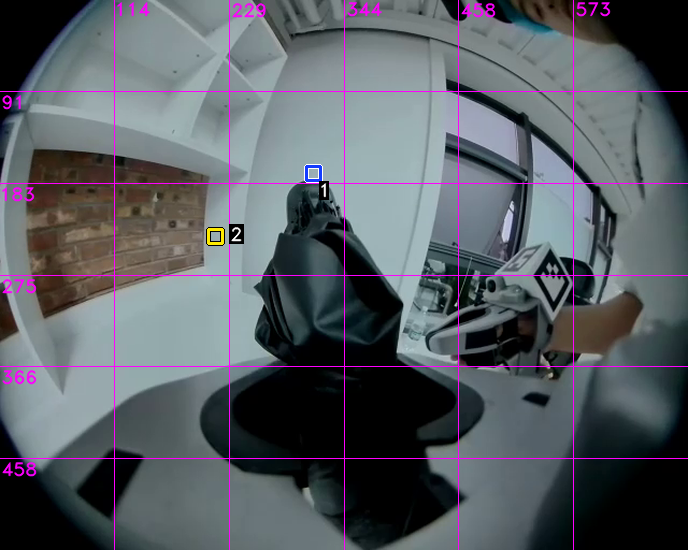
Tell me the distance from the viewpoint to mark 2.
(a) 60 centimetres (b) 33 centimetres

(a) 60 centimetres

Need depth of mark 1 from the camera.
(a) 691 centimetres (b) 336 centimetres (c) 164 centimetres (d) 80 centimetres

(d) 80 centimetres

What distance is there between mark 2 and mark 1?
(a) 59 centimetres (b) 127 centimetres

(a) 59 centimetres

